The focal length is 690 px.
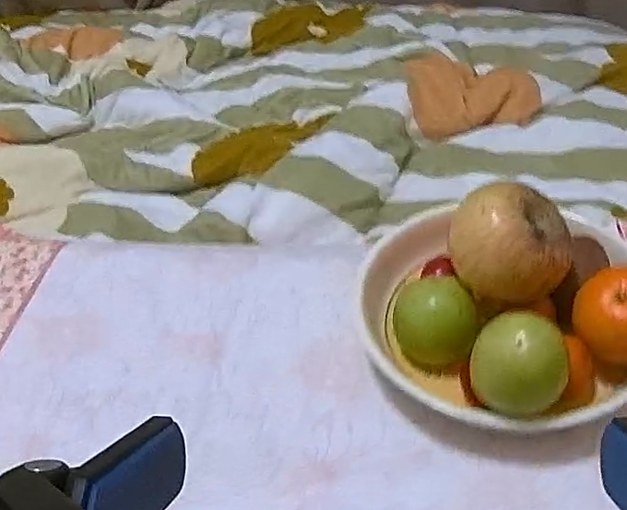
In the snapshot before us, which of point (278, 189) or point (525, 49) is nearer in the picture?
point (278, 189)

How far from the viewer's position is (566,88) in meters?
1.015

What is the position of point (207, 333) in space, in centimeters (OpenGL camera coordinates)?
(-7.0, -5.1, -45.2)

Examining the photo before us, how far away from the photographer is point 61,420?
0.405 m

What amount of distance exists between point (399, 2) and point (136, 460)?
1.530 m

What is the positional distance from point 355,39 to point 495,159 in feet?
1.381

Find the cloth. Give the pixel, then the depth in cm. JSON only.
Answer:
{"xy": [232, 357], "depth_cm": 43.4}

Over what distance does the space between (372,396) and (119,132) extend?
2.512 feet

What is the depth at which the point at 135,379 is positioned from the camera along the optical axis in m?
0.427

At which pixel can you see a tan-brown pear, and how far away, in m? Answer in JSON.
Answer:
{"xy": [509, 243], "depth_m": 0.365}

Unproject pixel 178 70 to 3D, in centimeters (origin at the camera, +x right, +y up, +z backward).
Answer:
(-24.5, 32.8, -118.9)

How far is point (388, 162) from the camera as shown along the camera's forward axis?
2.944 feet

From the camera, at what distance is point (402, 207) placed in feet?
2.820

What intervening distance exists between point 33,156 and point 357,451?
76.1 centimetres

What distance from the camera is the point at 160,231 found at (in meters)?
0.855

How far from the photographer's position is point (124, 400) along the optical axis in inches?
16.30

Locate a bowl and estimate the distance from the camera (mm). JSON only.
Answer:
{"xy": [451, 404], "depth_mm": 348}

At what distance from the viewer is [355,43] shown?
119.9 cm

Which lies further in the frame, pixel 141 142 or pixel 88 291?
pixel 141 142

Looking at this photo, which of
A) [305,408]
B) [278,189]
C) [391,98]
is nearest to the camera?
[305,408]
